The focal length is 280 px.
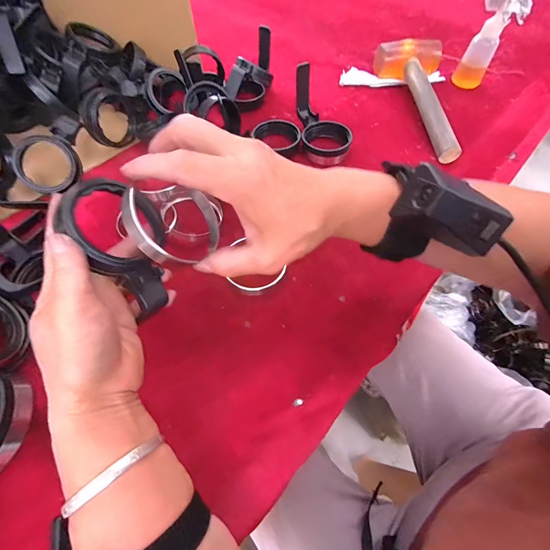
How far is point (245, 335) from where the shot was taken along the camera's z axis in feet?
0.93

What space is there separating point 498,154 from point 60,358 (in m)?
0.59

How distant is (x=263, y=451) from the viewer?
0.24m

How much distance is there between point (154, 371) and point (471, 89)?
0.69 metres

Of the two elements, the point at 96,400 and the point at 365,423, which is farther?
the point at 365,423

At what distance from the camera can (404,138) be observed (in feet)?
1.48

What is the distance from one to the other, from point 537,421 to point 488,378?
0.199 ft

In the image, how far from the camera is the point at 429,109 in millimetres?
444

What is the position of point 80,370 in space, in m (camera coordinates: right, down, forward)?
(-0.110, 0.054, 0.162)

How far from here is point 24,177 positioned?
356 mm

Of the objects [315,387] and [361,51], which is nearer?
[315,387]

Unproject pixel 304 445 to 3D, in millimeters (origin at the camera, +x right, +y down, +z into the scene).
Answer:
(25, 144, 241)

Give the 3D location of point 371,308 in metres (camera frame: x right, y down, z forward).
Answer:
(0.103, 0.036, 0.305)

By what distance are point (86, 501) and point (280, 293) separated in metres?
0.21

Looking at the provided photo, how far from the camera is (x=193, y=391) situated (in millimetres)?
252

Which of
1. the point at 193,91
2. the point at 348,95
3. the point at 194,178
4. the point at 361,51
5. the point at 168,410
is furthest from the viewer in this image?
the point at 361,51

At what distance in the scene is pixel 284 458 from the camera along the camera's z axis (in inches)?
9.24

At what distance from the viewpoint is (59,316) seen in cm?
16.0

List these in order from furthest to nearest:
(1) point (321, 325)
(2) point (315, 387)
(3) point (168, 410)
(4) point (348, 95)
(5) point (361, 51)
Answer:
1. (5) point (361, 51)
2. (4) point (348, 95)
3. (1) point (321, 325)
4. (2) point (315, 387)
5. (3) point (168, 410)

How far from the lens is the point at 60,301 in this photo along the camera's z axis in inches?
6.38

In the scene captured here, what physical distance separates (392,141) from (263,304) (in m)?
0.35

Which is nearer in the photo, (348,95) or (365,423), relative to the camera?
(348,95)

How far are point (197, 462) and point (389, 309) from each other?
22.8 centimetres
